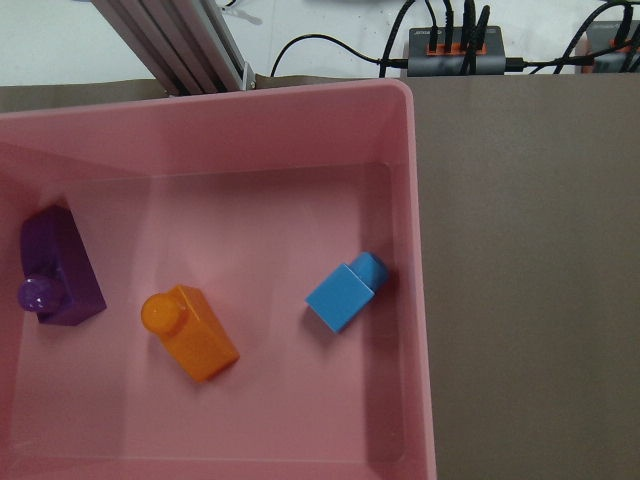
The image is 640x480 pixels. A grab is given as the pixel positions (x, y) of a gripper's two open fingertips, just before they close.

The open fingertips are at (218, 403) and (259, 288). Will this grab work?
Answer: No

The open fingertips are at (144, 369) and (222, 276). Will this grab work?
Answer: Yes

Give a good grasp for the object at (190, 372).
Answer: [[159, 356], [222, 311]]

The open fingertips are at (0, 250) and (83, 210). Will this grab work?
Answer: No

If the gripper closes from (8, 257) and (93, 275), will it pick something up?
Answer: No

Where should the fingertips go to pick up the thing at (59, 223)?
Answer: [[6, 295], [95, 248]]

